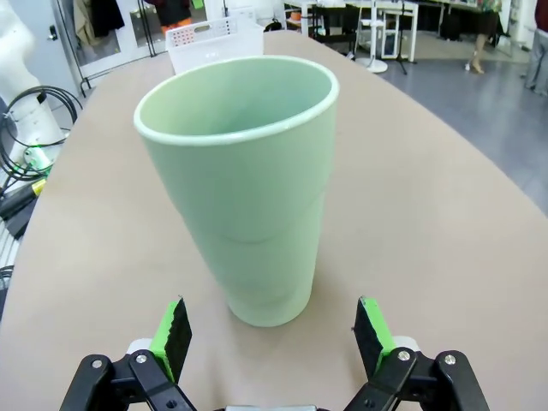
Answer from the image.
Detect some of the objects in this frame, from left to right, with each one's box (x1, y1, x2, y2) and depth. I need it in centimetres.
1. beige jacket: [74, 0, 102, 45], 261.1 cm
2. black jacket: [91, 0, 124, 37], 271.3 cm
3. light green plastic cup: [134, 56, 339, 326], 9.8 cm
4. white plastic basket: [166, 17, 264, 74], 54.9 cm

